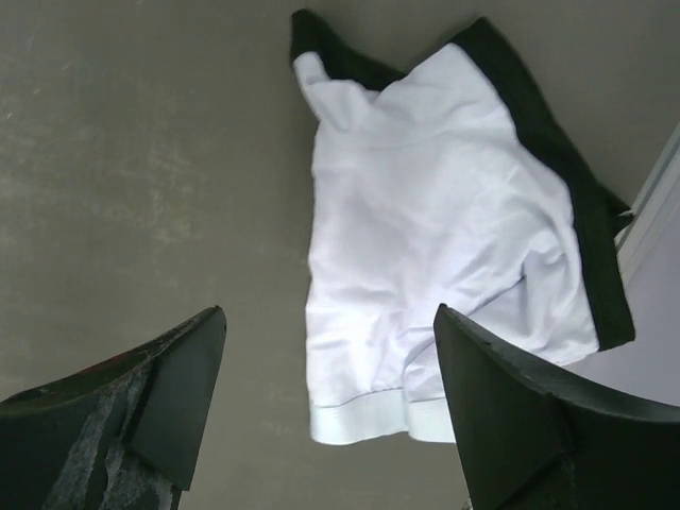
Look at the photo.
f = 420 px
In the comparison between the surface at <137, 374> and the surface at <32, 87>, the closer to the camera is the surface at <137, 374>.
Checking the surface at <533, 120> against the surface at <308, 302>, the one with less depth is the surface at <533, 120>.
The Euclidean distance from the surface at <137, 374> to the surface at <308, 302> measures 0.148 meters.
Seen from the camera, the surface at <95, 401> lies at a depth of 0.068 meters.
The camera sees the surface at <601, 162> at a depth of 0.218 meters.
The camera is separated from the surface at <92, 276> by 0.216 meters.
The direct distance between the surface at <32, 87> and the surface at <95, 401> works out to 0.176 meters.
